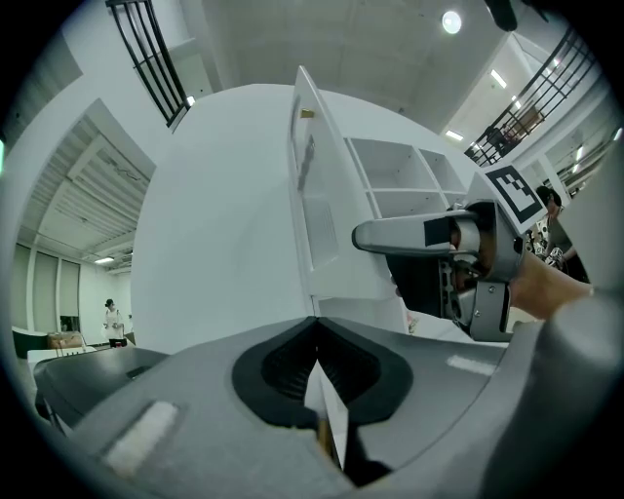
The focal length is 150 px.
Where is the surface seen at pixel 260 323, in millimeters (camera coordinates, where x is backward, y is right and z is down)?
(-579, -229, 334)

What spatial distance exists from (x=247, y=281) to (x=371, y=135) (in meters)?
1.311

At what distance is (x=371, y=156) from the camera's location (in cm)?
70.0

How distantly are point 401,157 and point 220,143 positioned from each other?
1.216m

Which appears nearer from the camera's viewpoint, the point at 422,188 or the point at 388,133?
the point at 422,188

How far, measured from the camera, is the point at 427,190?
0.548 m

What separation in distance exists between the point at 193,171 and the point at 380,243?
1196 mm

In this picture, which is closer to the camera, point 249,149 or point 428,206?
point 428,206

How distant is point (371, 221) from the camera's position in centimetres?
11.9

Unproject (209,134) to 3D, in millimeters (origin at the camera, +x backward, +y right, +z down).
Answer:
(-874, -852, -922)

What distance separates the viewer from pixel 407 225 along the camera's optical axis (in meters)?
0.102

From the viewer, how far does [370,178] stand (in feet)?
2.676

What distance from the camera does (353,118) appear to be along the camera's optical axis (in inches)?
39.47

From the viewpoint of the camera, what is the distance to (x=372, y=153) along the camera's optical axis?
0.680m

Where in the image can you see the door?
(306, 205)

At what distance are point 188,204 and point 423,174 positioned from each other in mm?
1321

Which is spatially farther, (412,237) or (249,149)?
(249,149)

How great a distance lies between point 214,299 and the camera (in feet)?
1.930
